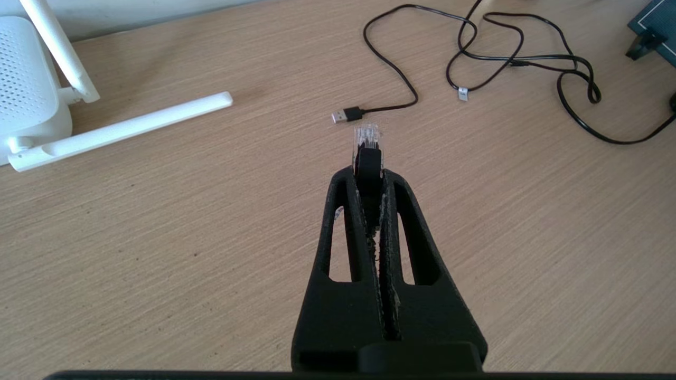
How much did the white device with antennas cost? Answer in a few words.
Can't tell from the photo.
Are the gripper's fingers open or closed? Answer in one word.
Closed
So which is further, point (110, 149) or point (458, 307)?
Point (110, 149) is more distant.
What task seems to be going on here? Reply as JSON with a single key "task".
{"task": "holding a clear-tipped cable connector in the gripper, perhaps to plug it in"}
